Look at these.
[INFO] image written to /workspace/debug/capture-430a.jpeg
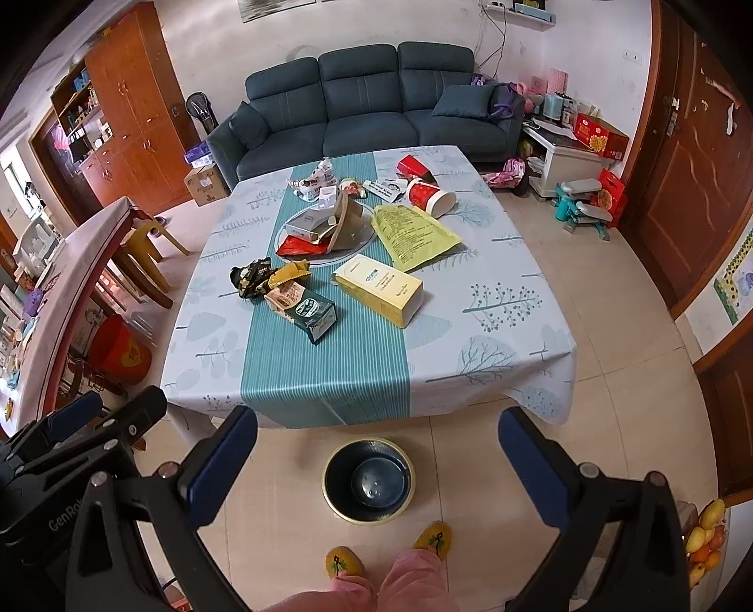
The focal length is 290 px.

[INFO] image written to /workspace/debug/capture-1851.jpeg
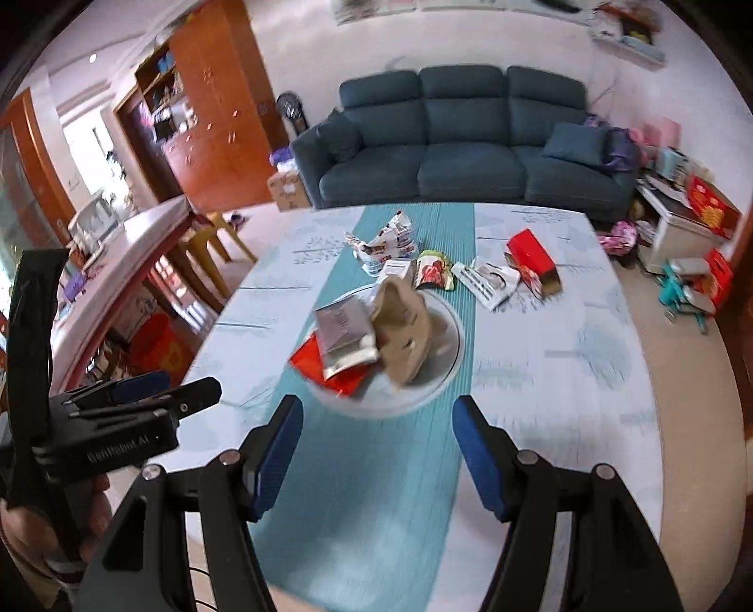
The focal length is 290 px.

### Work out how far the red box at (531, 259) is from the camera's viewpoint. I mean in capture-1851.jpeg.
33.6 cm

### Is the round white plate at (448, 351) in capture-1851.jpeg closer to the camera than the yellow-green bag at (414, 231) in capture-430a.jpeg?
Yes

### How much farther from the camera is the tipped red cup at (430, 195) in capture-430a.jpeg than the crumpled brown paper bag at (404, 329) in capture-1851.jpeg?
16.2 cm

